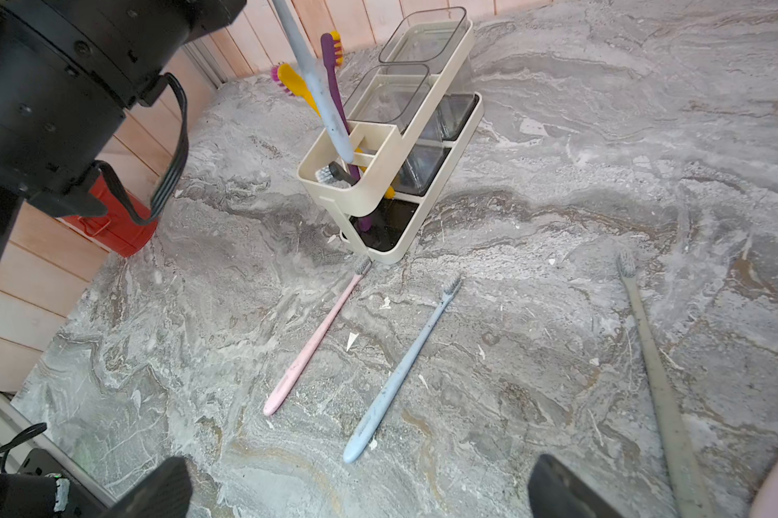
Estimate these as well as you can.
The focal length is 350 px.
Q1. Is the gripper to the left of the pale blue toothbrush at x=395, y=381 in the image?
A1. Yes

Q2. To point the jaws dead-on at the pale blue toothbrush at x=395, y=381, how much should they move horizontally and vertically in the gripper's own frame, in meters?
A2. 0.028 metres right, 0.133 metres down

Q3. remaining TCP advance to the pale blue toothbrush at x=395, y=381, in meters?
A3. 0.182 metres

